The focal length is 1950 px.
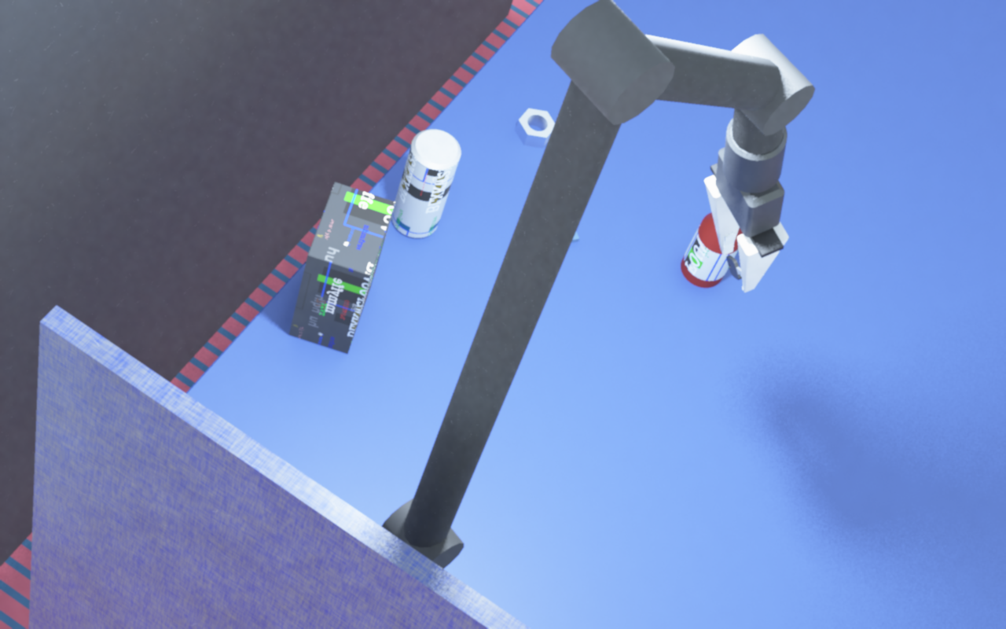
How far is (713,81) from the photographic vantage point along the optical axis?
132.5cm

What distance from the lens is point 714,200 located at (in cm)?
168.3

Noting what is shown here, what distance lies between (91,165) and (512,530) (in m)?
0.683

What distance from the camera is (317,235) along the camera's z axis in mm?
1929

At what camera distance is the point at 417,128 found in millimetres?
3440

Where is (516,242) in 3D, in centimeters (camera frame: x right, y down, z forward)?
(1.0, -5.0, 135.8)

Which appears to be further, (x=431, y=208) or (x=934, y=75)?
(x=934, y=75)

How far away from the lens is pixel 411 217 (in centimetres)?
210.6

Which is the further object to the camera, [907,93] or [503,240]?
[907,93]

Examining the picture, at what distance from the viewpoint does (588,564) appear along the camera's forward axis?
1.968 m

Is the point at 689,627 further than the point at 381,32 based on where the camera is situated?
No

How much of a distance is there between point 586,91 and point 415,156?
2.778 ft

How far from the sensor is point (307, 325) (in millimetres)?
2014

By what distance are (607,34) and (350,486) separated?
871mm

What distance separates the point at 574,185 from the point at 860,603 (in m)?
0.884

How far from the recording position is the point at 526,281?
1.378 metres

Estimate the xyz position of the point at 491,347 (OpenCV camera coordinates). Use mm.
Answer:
(-9, 24, 1457)
